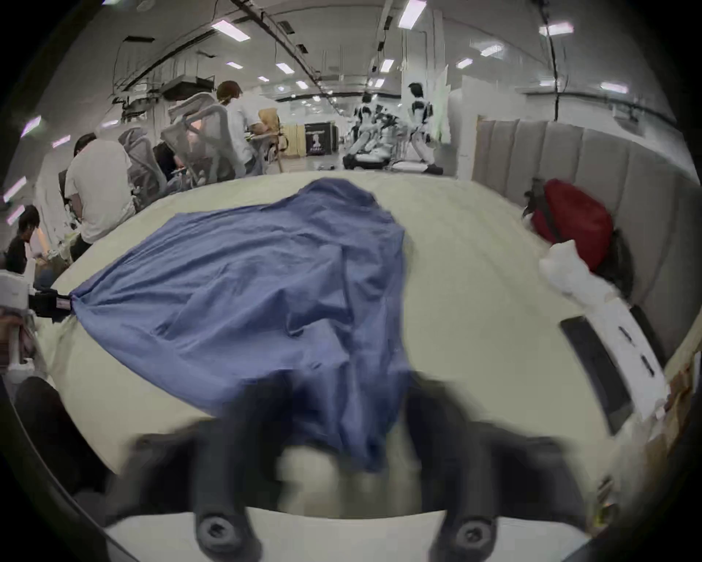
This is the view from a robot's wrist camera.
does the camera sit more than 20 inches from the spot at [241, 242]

no

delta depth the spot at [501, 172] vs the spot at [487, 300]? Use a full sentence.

Relative to the camera, the spot at [501, 172] is deeper than the spot at [487, 300] by 16.1 inches.

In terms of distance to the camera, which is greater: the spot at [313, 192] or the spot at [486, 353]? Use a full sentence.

Out of the spot at [313, 192] and the spot at [486, 353], the one further from the camera is the spot at [313, 192].

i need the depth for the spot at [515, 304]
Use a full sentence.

The spot at [515, 304] is at a depth of 7.8 inches.

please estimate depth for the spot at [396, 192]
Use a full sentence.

The estimated depth of the spot at [396, 192] from the camera is 22.1 inches.

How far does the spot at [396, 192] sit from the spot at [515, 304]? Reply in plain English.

Straight-line distance, the spot at [515, 304] to the spot at [396, 192]: 18.4 inches.

